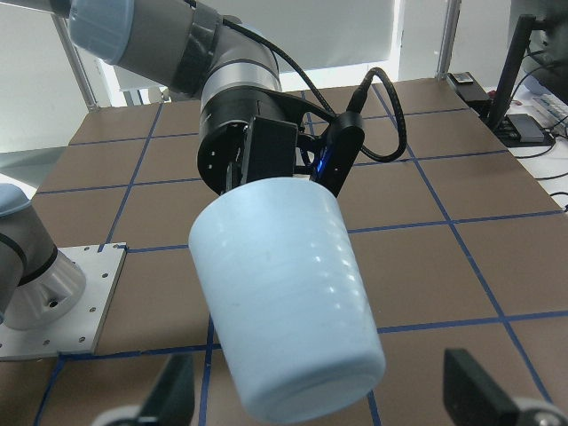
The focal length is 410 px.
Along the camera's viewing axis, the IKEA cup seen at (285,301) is 17.2 cm out.
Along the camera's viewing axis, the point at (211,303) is 19.5 cm out.
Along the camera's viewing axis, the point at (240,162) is 28.1 cm out.
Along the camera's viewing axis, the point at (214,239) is 19.8 cm out.
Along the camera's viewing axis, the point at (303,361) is 16.0 cm out.
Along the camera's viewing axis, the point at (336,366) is 16.1 cm out.
